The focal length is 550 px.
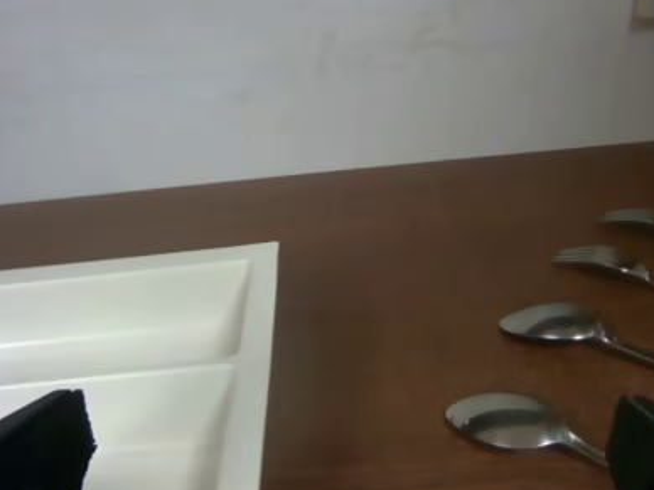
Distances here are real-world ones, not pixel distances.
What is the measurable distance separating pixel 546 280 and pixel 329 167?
29.4 cm

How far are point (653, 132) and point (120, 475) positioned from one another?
2.095 ft

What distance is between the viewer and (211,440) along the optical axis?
1.031ft

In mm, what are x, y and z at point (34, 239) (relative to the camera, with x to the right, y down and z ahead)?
(-292, -6, 555)

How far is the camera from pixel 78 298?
399 mm

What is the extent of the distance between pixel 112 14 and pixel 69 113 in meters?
0.12

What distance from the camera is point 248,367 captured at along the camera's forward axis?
29.0cm

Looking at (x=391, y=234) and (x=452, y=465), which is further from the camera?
(x=391, y=234)

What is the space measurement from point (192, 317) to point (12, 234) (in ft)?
0.95

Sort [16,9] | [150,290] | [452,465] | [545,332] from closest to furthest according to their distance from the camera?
1. [452,465]
2. [545,332]
3. [150,290]
4. [16,9]

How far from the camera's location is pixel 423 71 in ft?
1.90

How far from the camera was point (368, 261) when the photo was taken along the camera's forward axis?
464 mm

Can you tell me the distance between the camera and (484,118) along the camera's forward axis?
60.6 centimetres

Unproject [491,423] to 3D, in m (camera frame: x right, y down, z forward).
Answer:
(0.093, 0.100, 0.308)

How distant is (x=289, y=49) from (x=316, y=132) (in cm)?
9.4

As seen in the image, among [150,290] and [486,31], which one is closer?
[150,290]

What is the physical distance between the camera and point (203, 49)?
0.56 meters

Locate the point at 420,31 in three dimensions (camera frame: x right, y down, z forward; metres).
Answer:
(0.098, -0.224, 0.558)

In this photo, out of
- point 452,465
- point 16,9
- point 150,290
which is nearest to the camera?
point 452,465

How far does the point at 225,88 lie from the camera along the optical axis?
1.911 feet

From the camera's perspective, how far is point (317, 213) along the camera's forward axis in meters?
0.55

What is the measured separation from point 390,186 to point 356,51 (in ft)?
0.48
